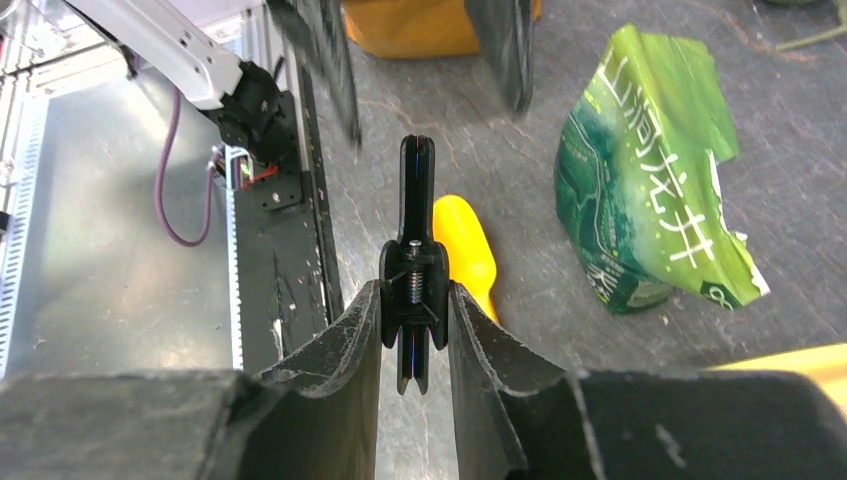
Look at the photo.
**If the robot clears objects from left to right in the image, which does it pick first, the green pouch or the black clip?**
the black clip

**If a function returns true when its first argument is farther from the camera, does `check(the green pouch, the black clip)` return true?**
yes

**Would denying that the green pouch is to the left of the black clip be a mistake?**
no

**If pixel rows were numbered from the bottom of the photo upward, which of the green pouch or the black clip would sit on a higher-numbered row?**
the green pouch

